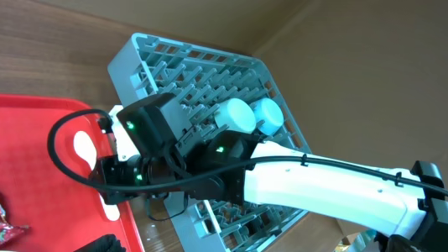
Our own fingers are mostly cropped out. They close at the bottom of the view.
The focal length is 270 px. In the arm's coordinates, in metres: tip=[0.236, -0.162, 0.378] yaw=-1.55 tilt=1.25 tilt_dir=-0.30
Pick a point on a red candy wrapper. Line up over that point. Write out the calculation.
Red candy wrapper: pixel (1, 232)
Going straight down, the gripper lands: below the picture
Offset right in the picture ≈ -0.070 m
Offset up in the picture ≈ 0.089 m
Picture right, in the arm's axes = (cos(yaw), sin(yaw)) = (cos(-1.55), sin(-1.55)) = (0.021, -1.000)
Picture up, in the arm's axes = (-sin(yaw), cos(yaw)) = (1.000, 0.021)
Move = offset right · picture right + offset up · picture up = -0.070 · (0.021, -1.000) + 0.089 · (1.000, 0.021) = (0.088, 0.072) m
Goal = tip + move = (0.236, -0.162) + (0.088, 0.072) = (0.324, -0.090) m
Length of the move = √(0.088² + 0.072²) = 0.114 m
Already lined up (within 0.02 m)? 0.114 ≥ 0.02, so no
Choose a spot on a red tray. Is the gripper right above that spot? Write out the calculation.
Red tray: pixel (48, 202)
Going straight down, the gripper lands: below the picture
Offset right in the picture ≈ -0.041 m
Offset up in the picture ≈ 0.150 m
Picture right, in the arm's axes = (cos(yaw), sin(yaw)) = (cos(-1.55), sin(-1.55)) = (0.021, -1.000)
Picture up, in the arm's axes = (-sin(yaw), cos(yaw)) = (1.000, 0.021)
Move = offset right · picture right + offset up · picture up = -0.041 · (0.021, -1.000) + 0.150 · (1.000, 0.021) = (0.149, 0.044) m
Goal = tip + move = (0.236, -0.162) + (0.149, 0.044) = (0.385, -0.118) m
Length of the move = √(0.149² + 0.044²) = 0.155 m
Lined up (within 0.02 m)? 0.155 ≥ 0.02, so no
